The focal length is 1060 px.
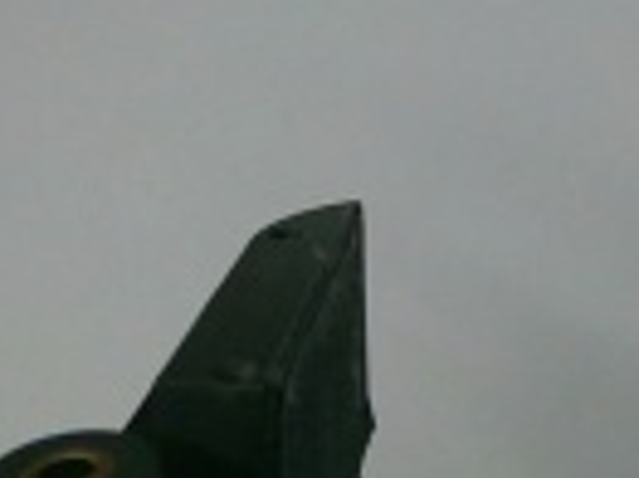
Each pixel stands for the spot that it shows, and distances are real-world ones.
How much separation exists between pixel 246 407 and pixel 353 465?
0.078ft

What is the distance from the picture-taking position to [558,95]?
203 millimetres

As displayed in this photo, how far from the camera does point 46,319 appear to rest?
21.7 centimetres

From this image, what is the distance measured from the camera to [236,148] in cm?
22.3

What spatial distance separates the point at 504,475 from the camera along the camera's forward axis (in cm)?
16.7

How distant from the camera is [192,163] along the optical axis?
225 mm

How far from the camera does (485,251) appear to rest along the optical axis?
190 mm

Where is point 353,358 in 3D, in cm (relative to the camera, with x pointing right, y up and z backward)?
(0.3, -1.1, -9.5)

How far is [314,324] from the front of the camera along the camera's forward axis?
8.3 cm

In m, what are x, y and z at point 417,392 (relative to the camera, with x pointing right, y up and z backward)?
(0.017, -0.026, -0.181)

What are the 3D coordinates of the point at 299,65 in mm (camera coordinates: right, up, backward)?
(-3, 37, -230)

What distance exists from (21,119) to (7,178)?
0.052ft

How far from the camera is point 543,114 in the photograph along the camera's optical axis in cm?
20.1

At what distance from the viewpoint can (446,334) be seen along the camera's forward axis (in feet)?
0.604
